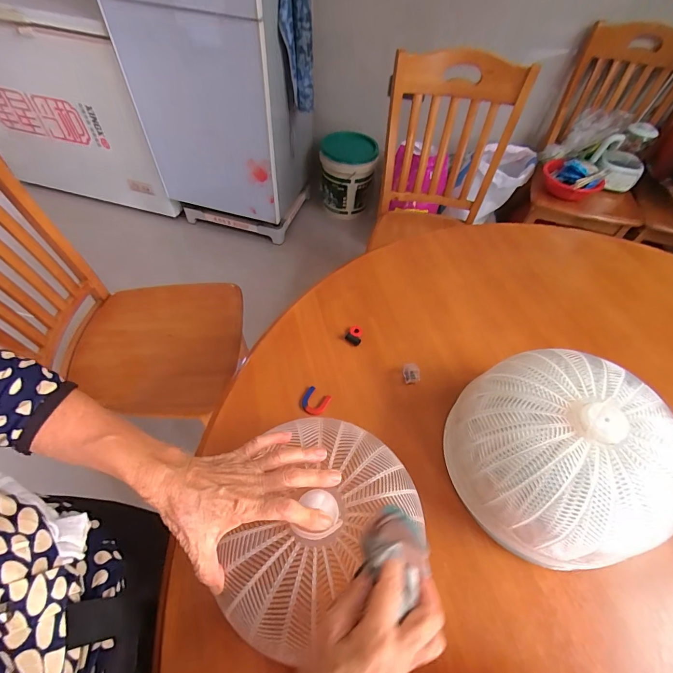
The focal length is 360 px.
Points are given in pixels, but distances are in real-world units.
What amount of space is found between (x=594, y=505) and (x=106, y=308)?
113.8cm

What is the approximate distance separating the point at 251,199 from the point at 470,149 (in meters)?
0.933

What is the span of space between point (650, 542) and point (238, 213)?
174.8 centimetres

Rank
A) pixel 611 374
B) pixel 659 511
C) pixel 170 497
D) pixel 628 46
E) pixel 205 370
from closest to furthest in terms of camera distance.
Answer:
pixel 170 497, pixel 659 511, pixel 611 374, pixel 205 370, pixel 628 46

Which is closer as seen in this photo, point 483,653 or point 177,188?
point 483,653

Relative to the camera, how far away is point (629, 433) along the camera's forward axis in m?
0.363

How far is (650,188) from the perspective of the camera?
1520 millimetres

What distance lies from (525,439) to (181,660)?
0.425 m

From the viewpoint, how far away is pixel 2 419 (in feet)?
0.916

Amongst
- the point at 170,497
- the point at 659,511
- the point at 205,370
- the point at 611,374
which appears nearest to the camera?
the point at 170,497

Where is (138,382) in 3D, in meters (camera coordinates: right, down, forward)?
(-0.492, 0.114, 0.883)

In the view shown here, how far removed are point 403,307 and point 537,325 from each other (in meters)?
0.241

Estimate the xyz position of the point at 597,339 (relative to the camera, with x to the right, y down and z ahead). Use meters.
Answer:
(0.460, 0.006, 0.626)

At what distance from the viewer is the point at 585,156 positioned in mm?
1500

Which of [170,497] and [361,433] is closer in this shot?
[170,497]

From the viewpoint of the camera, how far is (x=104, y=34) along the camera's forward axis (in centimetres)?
129.1

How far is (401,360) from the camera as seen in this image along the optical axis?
22.97 inches

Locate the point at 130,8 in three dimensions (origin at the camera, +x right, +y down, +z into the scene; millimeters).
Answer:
(-693, -1102, 1197)

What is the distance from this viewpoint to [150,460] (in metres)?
0.307

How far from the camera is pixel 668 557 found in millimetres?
432

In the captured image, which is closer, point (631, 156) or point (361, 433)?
point (361, 433)

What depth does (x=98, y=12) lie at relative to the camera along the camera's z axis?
4.068 feet

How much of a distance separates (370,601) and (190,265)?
2069mm
